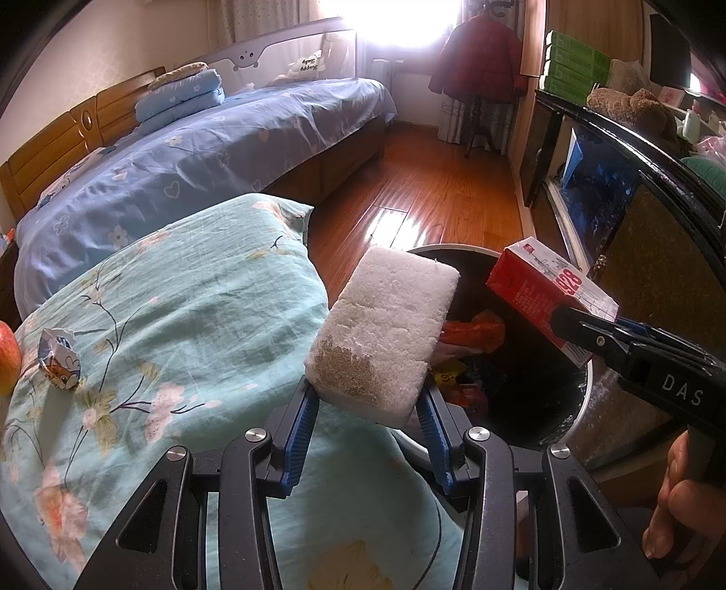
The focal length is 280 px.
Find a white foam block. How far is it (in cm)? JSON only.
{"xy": [366, 363], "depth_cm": 10.2}
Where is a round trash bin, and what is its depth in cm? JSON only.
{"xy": [540, 402], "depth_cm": 20.3}
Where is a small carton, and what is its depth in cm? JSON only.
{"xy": [530, 277], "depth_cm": 14.2}
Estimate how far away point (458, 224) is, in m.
1.069
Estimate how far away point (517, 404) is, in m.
0.240
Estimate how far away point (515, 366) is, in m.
0.270
